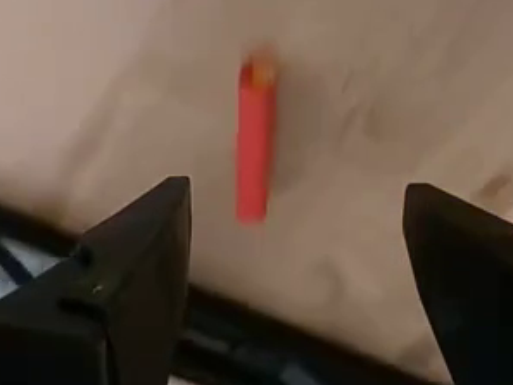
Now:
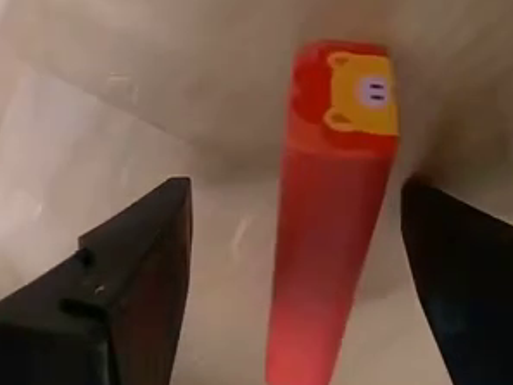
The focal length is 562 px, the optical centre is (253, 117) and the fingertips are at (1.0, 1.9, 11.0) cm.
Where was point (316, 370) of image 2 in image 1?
[257, 204]
